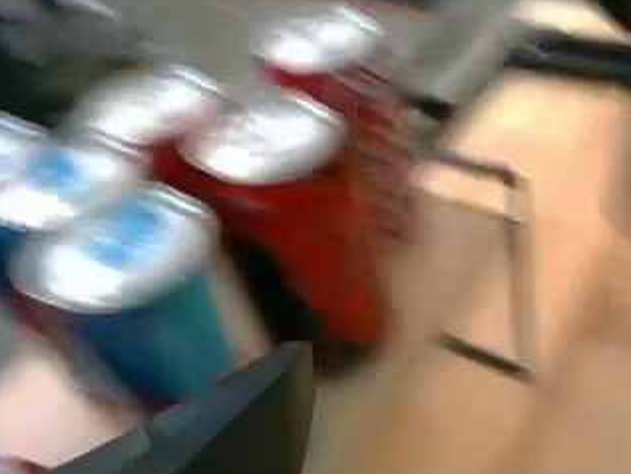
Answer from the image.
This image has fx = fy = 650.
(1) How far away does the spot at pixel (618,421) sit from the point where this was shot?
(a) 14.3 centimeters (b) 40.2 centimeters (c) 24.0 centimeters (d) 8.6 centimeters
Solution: (b)
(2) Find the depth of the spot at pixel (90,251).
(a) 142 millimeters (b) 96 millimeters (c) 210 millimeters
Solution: (c)
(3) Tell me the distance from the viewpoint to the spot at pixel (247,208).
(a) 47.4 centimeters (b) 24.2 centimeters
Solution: (b)
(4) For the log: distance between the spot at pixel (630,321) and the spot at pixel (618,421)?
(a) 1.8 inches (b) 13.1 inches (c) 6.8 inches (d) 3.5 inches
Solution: (d)
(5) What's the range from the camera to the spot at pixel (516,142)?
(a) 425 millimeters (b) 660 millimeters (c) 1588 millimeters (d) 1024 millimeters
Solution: (b)
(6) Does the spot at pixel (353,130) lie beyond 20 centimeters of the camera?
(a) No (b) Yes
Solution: (b)
